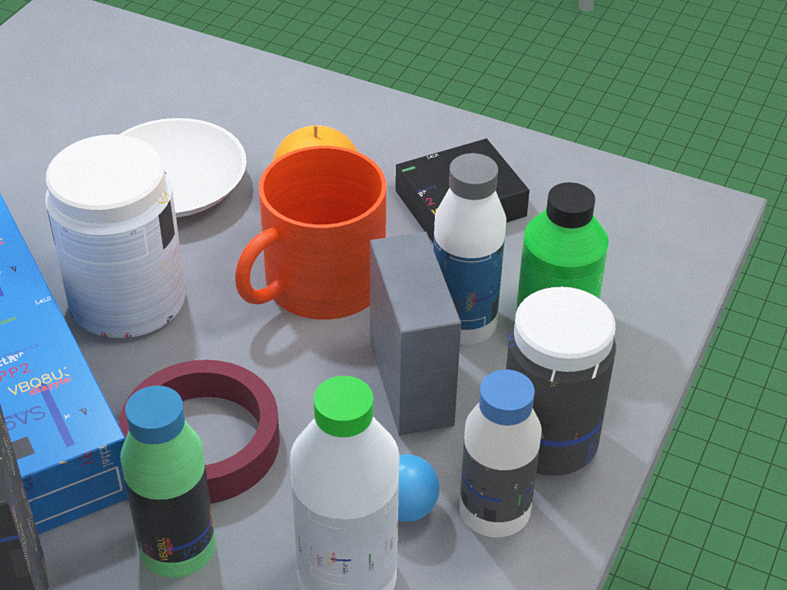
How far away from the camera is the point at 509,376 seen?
0.766 metres

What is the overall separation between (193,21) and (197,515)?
5.972 feet

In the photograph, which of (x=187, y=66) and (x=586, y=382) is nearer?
(x=586, y=382)

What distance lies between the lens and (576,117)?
227.4 centimetres

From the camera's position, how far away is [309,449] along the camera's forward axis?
2.313 ft

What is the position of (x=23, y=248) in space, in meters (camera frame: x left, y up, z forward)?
(0.247, 0.031, 0.914)

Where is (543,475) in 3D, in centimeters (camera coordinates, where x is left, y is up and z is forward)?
(-9.4, -11.2, 85.3)

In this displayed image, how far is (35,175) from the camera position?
41.52 inches

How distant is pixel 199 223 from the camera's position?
3.338ft

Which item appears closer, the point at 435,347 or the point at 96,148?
the point at 435,347

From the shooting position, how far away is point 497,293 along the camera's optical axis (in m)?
0.915

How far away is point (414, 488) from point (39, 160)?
449 mm

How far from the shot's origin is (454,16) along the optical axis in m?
2.485

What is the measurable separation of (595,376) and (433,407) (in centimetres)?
11.9

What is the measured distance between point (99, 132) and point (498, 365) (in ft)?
1.290

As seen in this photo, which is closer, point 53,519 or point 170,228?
point 53,519

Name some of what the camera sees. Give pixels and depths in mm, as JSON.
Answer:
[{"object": "bottle", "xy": [500, 455], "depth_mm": 766}, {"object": "mug", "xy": [317, 253], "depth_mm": 904}]

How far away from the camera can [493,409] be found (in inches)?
29.57
